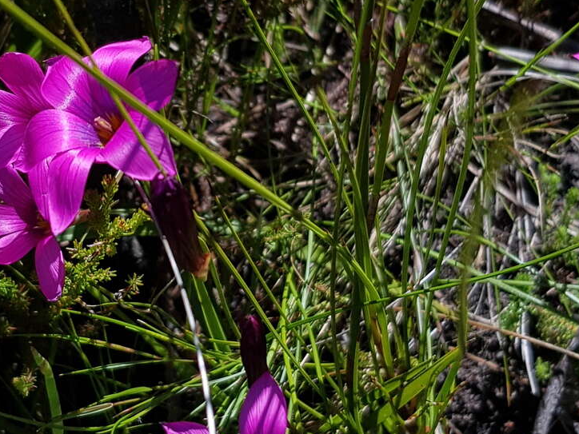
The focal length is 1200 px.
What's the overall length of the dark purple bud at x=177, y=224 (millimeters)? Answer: 29
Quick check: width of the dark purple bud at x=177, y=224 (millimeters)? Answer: 10
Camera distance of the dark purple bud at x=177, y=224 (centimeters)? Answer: 32.1
